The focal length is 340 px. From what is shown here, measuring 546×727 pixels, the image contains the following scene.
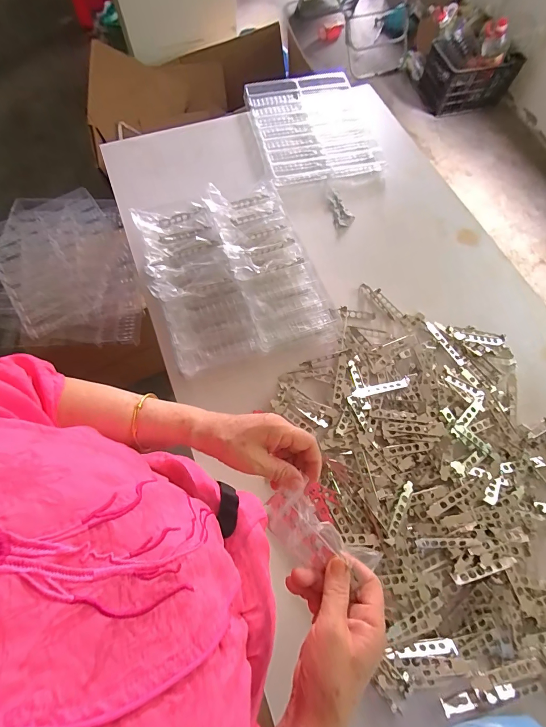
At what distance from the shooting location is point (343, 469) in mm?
648

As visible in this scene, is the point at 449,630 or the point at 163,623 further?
the point at 449,630

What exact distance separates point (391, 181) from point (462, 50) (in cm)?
167.4

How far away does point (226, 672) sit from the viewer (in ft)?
0.651

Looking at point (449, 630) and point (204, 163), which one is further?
point (204, 163)

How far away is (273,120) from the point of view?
1008mm

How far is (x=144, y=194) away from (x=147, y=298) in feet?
1.067

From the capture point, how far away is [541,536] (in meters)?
0.631

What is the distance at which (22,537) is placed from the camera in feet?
0.551

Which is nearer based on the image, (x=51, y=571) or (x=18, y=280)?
(x=51, y=571)

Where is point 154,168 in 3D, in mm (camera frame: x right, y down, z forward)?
(-355, -585, 1012)

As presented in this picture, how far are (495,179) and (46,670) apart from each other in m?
2.497

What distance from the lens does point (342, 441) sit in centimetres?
68.5

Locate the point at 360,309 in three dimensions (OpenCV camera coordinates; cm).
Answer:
(21.5, -13.2, 82.7)

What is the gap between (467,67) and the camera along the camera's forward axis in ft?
6.107

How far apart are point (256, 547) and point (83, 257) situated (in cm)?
102.2

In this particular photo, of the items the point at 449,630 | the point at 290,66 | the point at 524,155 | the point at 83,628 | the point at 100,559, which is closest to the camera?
the point at 83,628

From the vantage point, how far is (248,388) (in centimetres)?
74.6

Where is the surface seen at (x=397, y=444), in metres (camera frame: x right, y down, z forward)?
(0.248, 0.161, 0.670)

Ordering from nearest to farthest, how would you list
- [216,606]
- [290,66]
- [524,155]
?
[216,606] < [290,66] < [524,155]

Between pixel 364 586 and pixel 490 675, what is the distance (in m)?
0.441

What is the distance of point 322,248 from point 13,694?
908 mm

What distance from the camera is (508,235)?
181.2 cm
